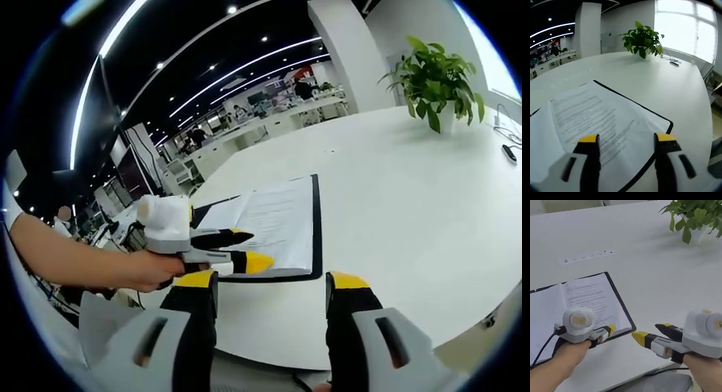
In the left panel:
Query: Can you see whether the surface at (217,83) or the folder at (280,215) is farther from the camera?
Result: surface at (217,83)
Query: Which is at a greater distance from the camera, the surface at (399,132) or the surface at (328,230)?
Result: surface at (399,132)
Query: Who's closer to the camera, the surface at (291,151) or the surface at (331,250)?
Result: surface at (331,250)
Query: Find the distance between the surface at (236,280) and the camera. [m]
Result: 0.281
